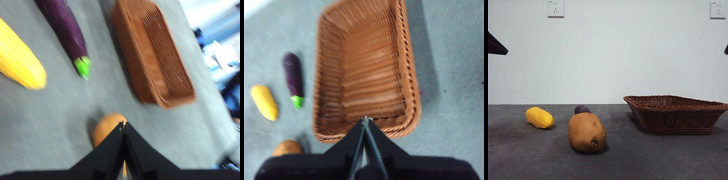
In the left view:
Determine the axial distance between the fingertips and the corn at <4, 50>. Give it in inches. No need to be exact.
5 inches in the pointing direction.

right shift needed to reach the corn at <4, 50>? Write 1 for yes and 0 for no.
0

